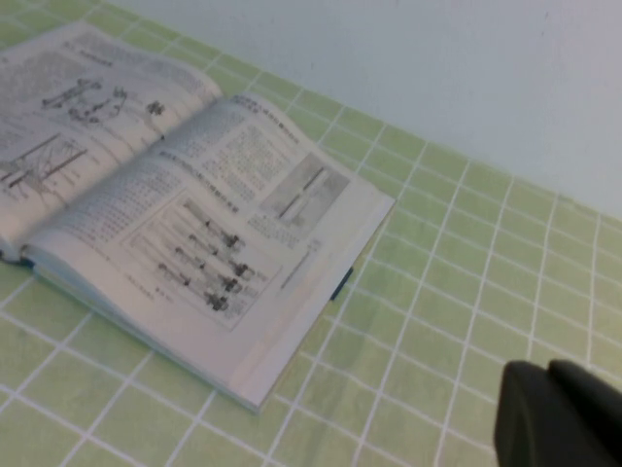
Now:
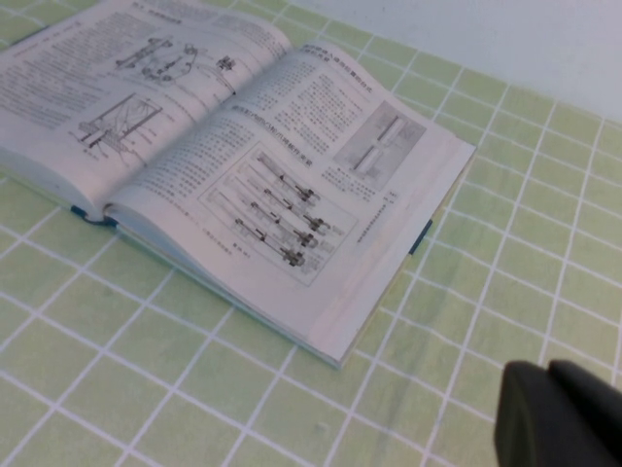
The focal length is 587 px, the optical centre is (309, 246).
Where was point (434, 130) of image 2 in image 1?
[357, 182]
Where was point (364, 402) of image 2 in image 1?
[282, 448]
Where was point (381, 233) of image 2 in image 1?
[304, 279]
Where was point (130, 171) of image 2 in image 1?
[50, 212]
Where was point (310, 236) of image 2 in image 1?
[234, 282]
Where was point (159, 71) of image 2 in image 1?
[87, 113]
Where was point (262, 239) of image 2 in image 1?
[186, 284]
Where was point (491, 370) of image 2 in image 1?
[405, 414]
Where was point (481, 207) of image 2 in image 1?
[399, 257]
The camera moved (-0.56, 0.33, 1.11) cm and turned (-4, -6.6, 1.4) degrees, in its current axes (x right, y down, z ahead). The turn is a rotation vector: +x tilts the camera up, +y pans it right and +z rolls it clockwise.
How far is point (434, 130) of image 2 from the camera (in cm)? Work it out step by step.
In image 1: (357, 182)
Lens distortion: small
With the camera's turn undone = (357, 182) rotated by (4, 6.6, -1.4) degrees = (425, 137)
Disparity in x = 425 - 434 = -9 px, too small to triangulate
Estimated depth ~ 52.5 cm
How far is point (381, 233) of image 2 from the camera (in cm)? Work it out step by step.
In image 1: (304, 279)
Lens distortion: small
With the camera's turn undone = (304, 279) rotated by (4, 6.6, -1.4) degrees = (372, 237)
Disparity in x = 372 - 381 = -9 px, too small to triangulate
Estimated depth ~ 43.7 cm
